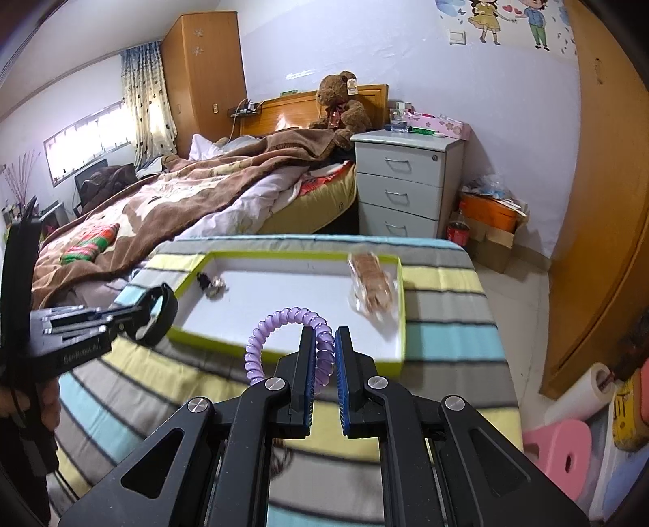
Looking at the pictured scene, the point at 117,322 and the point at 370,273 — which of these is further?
the point at 370,273

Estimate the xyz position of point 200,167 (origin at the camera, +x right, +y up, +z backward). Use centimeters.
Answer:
(-76.3, 65.3, -132.7)

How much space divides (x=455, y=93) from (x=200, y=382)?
1459 millimetres

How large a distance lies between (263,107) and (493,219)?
6.028ft

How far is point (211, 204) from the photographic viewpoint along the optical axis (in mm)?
815

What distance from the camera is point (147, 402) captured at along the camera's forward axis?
0.19 metres

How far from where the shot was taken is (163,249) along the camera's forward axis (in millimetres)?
459

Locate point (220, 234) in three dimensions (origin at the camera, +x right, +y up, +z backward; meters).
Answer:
(-0.286, 0.108, -0.657)

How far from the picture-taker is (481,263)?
1050 millimetres

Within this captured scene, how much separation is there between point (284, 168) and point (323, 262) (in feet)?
2.36

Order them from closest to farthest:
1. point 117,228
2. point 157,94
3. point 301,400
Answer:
point 301,400 < point 117,228 < point 157,94

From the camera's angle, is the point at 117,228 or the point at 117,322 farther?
the point at 117,228

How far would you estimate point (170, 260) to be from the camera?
418 mm

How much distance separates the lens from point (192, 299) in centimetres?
31.3

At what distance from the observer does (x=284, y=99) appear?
5.008 feet

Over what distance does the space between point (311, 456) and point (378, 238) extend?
12.92 inches

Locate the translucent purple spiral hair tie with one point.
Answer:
(284,320)

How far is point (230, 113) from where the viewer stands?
1.82 m
